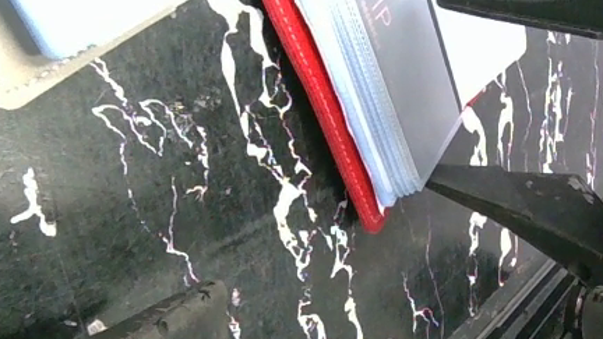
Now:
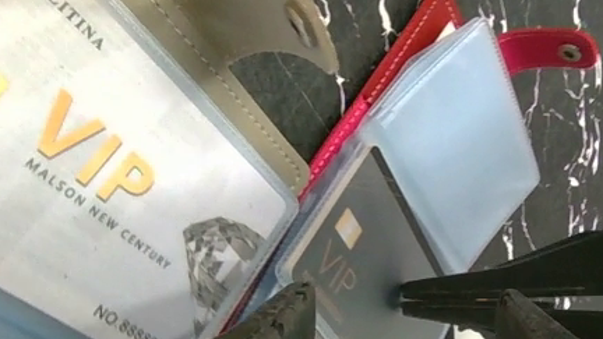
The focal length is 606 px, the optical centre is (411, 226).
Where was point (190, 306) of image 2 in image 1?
out of view
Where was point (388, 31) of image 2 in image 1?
out of view
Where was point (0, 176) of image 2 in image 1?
out of view
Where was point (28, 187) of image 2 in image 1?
out of view
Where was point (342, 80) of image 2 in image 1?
out of view
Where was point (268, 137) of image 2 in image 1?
out of view
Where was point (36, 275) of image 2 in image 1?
out of view
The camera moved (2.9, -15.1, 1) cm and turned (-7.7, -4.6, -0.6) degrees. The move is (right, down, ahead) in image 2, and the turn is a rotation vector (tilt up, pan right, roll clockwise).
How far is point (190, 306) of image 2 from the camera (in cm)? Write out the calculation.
Same point in image 1: out of view, so can't triangulate
Depth by eye: about 14.7 cm
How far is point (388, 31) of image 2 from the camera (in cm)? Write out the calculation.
Same point in image 1: out of view, so can't triangulate
Depth by eye: about 20.7 cm
